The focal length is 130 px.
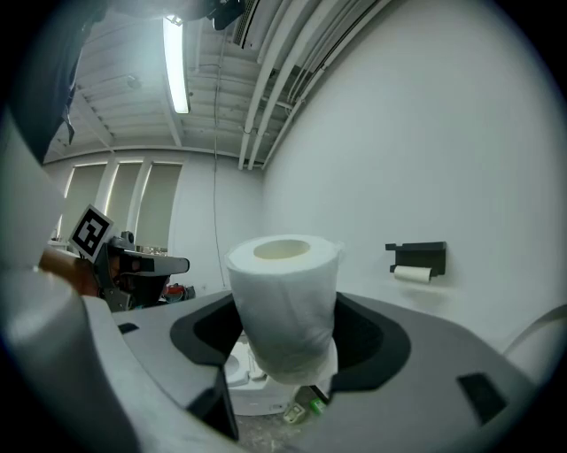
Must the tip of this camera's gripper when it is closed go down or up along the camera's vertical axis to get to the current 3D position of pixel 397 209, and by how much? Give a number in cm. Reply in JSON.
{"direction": "up", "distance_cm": 11.6}

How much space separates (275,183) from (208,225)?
1.231 m

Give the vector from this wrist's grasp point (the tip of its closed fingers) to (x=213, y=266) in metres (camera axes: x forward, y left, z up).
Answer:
(1.791, 1.116, -0.577)

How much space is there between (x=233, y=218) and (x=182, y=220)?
828 millimetres

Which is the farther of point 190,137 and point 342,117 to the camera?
point 190,137

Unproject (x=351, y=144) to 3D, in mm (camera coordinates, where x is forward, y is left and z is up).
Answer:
(616, -352, 442)

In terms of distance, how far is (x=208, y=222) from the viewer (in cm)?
195.6

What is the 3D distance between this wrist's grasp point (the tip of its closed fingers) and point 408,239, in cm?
49.7

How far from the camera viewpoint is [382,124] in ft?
1.429

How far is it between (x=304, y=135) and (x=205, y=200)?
5.816ft

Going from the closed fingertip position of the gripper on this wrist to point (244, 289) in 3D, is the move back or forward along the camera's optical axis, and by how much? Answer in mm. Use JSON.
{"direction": "back", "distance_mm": 36}

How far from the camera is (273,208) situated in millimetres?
1734

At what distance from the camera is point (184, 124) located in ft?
4.789

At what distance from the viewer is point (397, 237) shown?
401mm

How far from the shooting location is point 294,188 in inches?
47.63

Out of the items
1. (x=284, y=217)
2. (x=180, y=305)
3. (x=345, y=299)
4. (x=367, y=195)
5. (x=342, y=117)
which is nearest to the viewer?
(x=180, y=305)

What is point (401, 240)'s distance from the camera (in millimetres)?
386

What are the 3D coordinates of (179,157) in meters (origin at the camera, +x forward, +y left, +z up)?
(1.846, 1.884, 1.215)

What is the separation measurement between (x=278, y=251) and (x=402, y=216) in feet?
1.675

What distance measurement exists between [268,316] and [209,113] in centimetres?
234.4

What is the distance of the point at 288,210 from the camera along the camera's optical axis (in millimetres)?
1295

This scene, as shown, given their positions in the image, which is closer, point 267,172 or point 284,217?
point 284,217

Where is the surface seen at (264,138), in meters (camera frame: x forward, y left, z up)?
(1.956, 0.354, 1.449)

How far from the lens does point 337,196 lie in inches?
27.98

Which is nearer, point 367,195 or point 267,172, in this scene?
point 367,195

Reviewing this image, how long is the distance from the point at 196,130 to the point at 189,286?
2.460m

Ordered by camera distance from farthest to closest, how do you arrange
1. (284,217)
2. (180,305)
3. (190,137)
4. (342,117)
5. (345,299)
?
(190,137) → (284,217) → (342,117) → (345,299) → (180,305)
